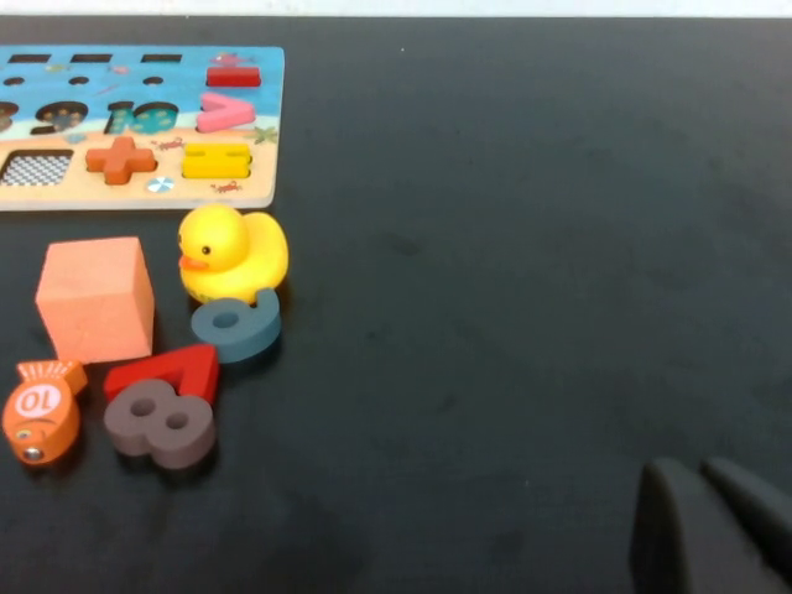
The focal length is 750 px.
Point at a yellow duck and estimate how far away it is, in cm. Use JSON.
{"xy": [232, 254], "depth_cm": 31.3}
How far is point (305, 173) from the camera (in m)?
0.42
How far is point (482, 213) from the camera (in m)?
0.39
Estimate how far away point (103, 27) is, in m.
0.56
